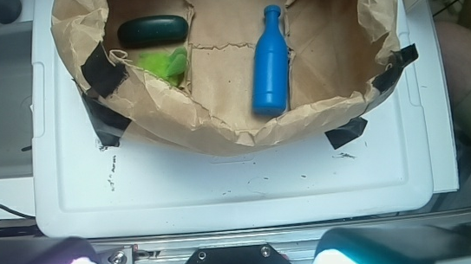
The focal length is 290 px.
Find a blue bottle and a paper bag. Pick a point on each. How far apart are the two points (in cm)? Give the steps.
Blue bottle: at (270, 64), depth ≈ 27.0 cm
Paper bag: at (193, 129), depth ≈ 17.1 cm
Offset in the image plane ≈ 10.1 cm
Depth offset = 27.0 - 17.1 = 9.9 cm
Distance = sqrt(offset in the image plane^2 + depth offset^2) = sqrt(10.1^2 + 9.9^2) = 14.1 cm
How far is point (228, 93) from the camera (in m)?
0.294
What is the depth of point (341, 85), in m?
0.288
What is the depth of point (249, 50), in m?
0.298
